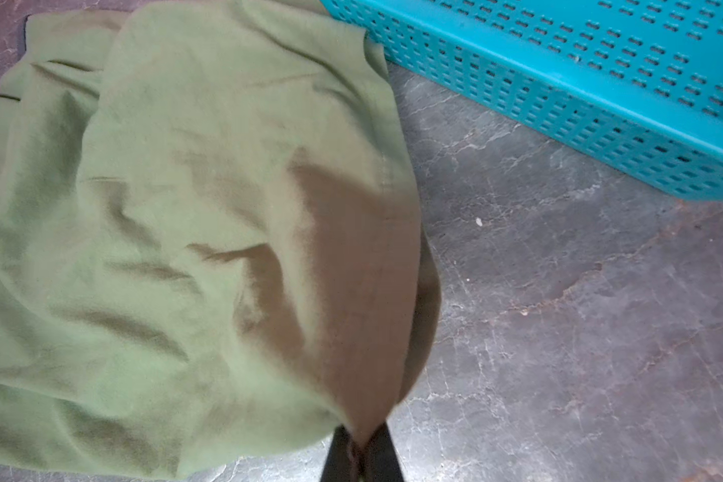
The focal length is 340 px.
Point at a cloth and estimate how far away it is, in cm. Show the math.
Position in the image: (152, 245)
Endpoints: (110, 12), (187, 475)
Size in the image = √((187 − 110)² + (475 − 12)²) = 469 px
Actual size ≈ 39.4 cm
Distance from the camera = focal length × actual size / size in the image = 340 × 39.4 / 469 = 28.6 cm
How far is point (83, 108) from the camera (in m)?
0.309
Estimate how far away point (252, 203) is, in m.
0.243
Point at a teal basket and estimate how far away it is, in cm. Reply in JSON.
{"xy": [664, 52], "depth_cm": 24.0}
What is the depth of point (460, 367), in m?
0.229
